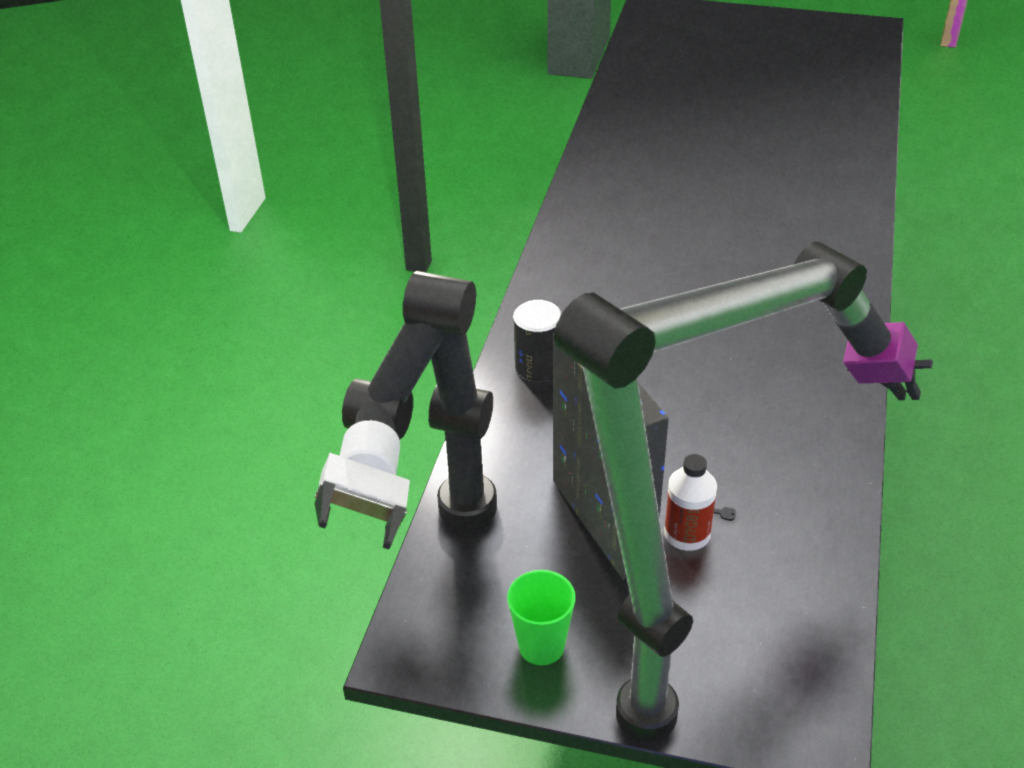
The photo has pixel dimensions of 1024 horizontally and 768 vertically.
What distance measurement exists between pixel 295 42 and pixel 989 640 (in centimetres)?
293.8

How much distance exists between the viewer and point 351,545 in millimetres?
2517

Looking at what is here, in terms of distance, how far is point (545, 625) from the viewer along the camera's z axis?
1.465 meters

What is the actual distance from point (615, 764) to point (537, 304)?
32.72 inches

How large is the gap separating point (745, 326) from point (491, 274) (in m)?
1.254

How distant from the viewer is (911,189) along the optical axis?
342.4 centimetres

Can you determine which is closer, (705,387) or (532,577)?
(532,577)

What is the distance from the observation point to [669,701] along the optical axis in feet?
4.781

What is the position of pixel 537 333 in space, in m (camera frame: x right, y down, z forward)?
(0.038, -0.076, 1.855)

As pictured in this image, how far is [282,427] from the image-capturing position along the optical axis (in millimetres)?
2776

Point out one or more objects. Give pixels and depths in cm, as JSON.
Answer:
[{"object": "can", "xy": [535, 339], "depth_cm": 186.3}, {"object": "cup", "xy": [541, 605], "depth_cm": 155.4}]

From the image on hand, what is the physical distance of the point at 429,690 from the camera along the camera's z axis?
151.6 centimetres

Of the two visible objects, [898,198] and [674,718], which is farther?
[898,198]

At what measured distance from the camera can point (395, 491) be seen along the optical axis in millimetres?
1368

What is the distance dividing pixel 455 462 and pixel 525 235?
173.7 cm

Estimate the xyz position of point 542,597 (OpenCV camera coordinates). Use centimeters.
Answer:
(3.8, 26.7, 154.6)

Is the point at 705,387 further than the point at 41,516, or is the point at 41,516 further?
the point at 41,516

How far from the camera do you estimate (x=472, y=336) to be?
2.997 meters
